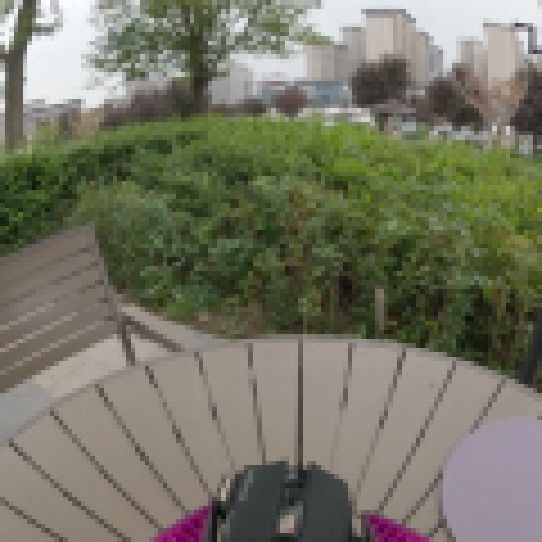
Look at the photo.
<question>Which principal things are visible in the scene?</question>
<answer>Table, slatted seat, pale disc, hedge, trees, buildings, gripper</answer>
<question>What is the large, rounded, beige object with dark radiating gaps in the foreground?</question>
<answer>A slatted table</answer>
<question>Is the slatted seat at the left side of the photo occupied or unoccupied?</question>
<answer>Unoccupied</answer>
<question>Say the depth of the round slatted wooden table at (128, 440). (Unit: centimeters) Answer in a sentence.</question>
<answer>The camera is separated from the round slatted wooden table at (128, 440) by 38.5 centimetres.</answer>
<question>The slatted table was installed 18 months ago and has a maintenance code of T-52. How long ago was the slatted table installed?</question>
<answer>18 months ago</answer>
